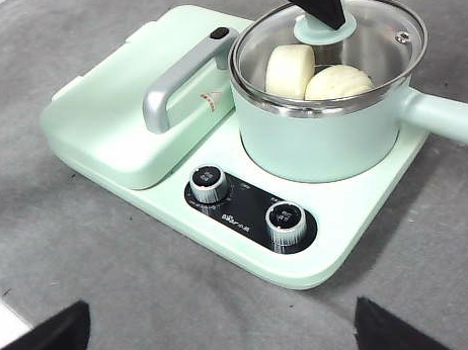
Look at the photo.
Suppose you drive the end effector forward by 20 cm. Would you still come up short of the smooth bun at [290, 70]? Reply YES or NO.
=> YES
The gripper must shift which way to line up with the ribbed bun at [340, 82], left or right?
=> right
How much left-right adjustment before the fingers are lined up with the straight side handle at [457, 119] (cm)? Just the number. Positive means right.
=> 18.1
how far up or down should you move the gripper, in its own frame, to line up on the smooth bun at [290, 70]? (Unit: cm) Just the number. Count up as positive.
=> 3.6
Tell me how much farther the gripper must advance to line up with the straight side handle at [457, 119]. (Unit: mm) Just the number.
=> 249
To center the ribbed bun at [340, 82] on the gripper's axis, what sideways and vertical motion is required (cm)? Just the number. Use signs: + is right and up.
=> (10.1, 2.8)
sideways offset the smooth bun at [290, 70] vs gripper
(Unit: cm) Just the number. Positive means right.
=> 6.2
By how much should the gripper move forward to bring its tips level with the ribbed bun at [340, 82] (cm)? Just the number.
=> 29.7
